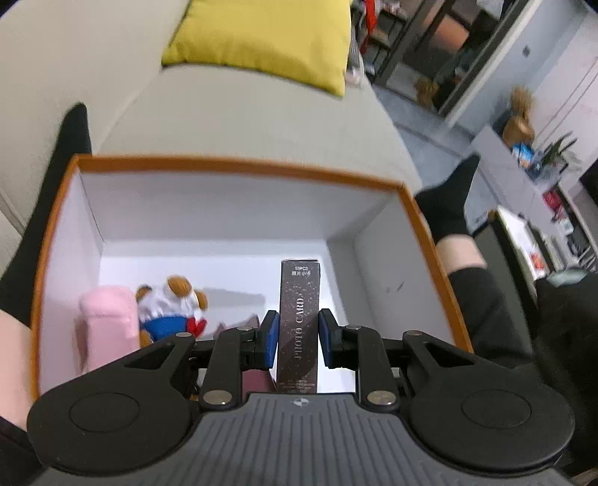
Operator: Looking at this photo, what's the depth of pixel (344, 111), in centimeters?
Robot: Roughly 55.3 cm from the viewpoint.
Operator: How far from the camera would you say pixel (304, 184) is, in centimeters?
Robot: That's 22.3 cm.
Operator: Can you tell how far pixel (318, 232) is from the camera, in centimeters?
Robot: I'd say 29.9 cm.
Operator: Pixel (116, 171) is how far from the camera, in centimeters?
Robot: Maybe 15.8 cm.
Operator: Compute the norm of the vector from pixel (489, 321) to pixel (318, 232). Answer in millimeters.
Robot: Somewhere around 247 mm.
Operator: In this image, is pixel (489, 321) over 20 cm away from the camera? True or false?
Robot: true
